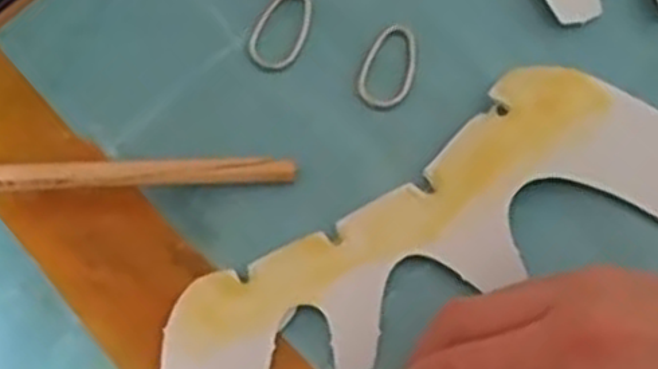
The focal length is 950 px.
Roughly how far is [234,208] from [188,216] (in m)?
0.017

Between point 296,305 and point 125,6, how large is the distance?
0.142 m

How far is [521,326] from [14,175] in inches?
7.21

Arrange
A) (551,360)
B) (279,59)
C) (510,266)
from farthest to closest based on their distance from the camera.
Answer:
1. (279,59)
2. (510,266)
3. (551,360)

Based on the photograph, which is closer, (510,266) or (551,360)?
(551,360)

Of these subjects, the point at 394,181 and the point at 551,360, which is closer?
the point at 551,360

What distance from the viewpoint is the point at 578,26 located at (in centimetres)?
36.8

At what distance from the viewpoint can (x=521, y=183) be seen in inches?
13.41

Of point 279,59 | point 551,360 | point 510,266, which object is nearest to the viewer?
point 551,360

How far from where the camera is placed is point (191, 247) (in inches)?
13.72

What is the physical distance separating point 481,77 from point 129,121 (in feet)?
0.445

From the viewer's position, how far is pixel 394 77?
1.199 ft

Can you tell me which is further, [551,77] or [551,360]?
[551,77]

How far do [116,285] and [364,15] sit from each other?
0.460 ft

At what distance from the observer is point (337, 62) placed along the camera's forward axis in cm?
36.8

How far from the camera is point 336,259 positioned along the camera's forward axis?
1.109 feet

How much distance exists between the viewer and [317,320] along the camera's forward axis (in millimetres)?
335

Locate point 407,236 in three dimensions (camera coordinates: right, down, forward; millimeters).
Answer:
(28, 19, 337)

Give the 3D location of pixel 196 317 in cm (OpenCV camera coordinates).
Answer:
(-4.6, 4.6, 33.0)

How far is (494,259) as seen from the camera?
0.333 m

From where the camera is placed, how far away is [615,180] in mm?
341

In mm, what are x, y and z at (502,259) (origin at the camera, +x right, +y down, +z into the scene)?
(61, 27, 333)

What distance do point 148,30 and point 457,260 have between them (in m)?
0.153
